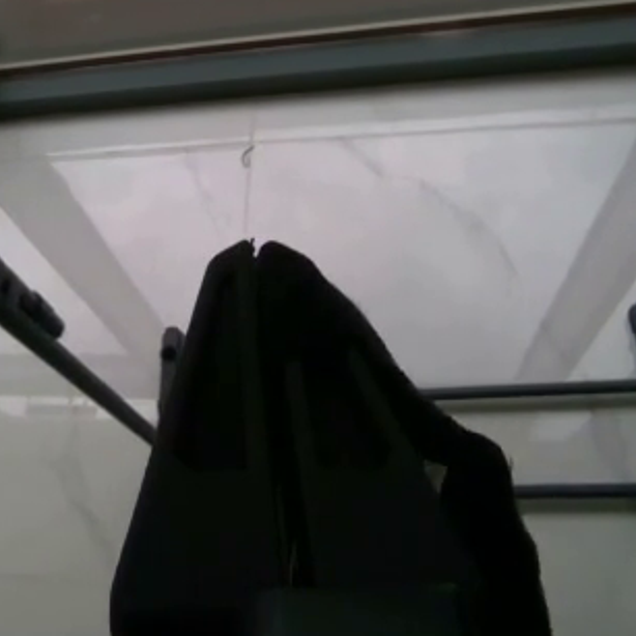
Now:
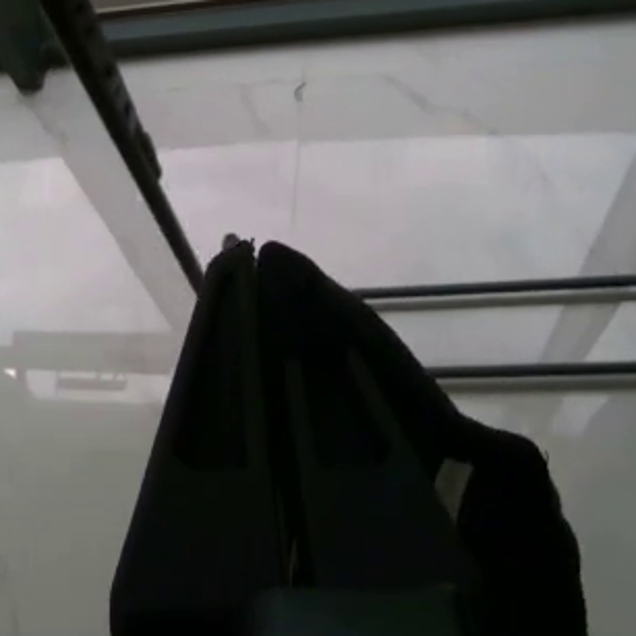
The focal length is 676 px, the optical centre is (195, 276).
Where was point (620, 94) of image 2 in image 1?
[589, 163]
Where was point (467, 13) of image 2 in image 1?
[425, 69]
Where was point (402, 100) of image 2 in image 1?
[356, 167]
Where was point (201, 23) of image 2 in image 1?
[140, 79]
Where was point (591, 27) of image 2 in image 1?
[558, 84]
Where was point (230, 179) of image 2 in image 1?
[172, 258]
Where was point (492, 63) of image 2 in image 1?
[452, 124]
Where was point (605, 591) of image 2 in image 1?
out of view
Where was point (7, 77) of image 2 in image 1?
out of view
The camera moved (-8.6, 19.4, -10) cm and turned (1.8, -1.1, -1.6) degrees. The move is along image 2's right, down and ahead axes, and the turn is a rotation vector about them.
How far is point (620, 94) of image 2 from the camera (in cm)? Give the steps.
In image 1: (589, 163)
Lens distortion: small
Without the rotation = (589, 163) rotated by (-1.8, 1.1, 1.6) degrees = (607, 195)
Shift in y = 195 - 94 = 101 px
Pixels from centre = 195 - 276 = -81 px
Depth = (focal length × move down - pixels from centre × move ahead) / shift = (676 × 19.4 - (-81) × (-10)) / 101 = (13114.4 - 810) / 101 = 12304.4 / 101 = 121.8 cm
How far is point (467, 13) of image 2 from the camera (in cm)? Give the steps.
In image 1: (425, 69)
Lens distortion: small
Without the rotation = (425, 69) rotated by (-1.8, 1.1, 1.6) degrees = (443, 97)
Shift in y = 97 - 13 = 84 px
Pixels from centre = 97 - 276 = -179 px
Depth = (focal length × move down - pixels from centre × move ahead) / shift = (676 × 19.4 - (-179) × (-10)) / 84 = (13114.4 - 1790) / 84 = 11324.4 / 84 = 134.8 cm
